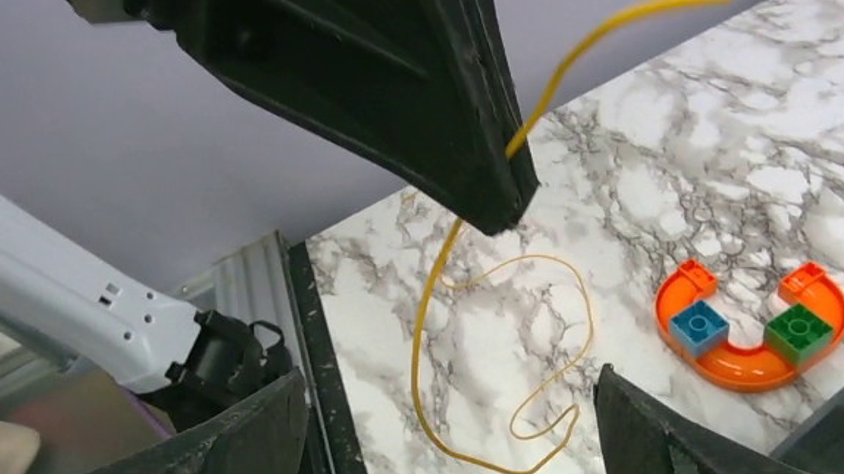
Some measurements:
Which direction, left or right, in the camera's frame, would you tell someone to slide the blue block seen at (696, 326) so it sits level with the gripper side to side?
left

If someone blew on the blue block seen at (696, 326) from the side facing the middle of the photo, which way would it drift in the image, right or left?
right

If the camera pans left, will the green block seen at (797, 333) drift toward the middle of the frame?
no

Hooking the green block seen at (797, 333) and towing it leftward across the picture would take it which way, toward the centre or away from the centre?
toward the centre

